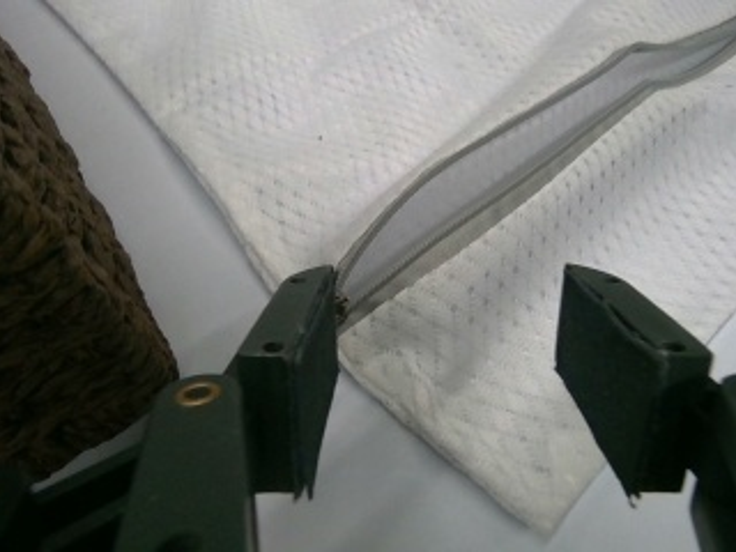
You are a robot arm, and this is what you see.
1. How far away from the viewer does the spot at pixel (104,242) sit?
I'd estimate 12.2 centimetres.
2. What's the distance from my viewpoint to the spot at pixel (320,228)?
16.1 centimetres or so.
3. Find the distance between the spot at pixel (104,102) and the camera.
It's about 19.8 centimetres away.
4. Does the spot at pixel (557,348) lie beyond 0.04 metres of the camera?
Yes
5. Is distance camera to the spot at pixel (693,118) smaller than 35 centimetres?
Yes
